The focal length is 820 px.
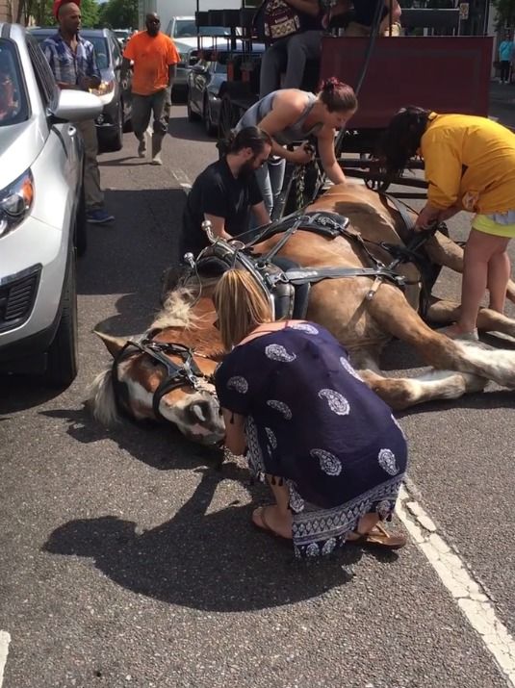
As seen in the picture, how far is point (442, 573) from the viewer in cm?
314

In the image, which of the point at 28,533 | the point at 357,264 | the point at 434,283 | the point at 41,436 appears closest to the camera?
the point at 28,533

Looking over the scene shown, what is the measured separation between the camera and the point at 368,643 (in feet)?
9.12

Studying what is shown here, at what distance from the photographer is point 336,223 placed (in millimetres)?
5066

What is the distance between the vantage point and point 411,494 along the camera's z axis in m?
3.73

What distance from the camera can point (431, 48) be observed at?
21.8 ft

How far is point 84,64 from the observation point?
8.28m

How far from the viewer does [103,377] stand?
395cm

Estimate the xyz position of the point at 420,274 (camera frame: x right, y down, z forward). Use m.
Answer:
(1.06, -0.45, 5.33)

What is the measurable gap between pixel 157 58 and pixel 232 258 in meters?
8.34

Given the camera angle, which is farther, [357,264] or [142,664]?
[357,264]

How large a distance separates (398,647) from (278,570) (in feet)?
1.92

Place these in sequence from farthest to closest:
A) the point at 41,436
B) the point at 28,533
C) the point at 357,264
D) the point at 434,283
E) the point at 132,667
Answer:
the point at 434,283 → the point at 357,264 → the point at 41,436 → the point at 28,533 → the point at 132,667

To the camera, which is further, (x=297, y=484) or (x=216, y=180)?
(x=216, y=180)

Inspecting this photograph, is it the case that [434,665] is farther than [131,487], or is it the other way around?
[131,487]

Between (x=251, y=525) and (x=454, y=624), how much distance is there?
0.94m

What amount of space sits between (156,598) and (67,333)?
1950 millimetres

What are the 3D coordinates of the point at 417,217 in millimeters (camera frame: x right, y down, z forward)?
(1082, -854, 5551)

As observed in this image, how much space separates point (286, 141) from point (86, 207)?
3.56 metres

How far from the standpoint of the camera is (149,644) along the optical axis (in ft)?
9.08

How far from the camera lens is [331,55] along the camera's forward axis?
21.4 feet

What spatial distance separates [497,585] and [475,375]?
1.70 m

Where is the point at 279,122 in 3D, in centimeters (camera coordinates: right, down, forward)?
(15, -154, 570)
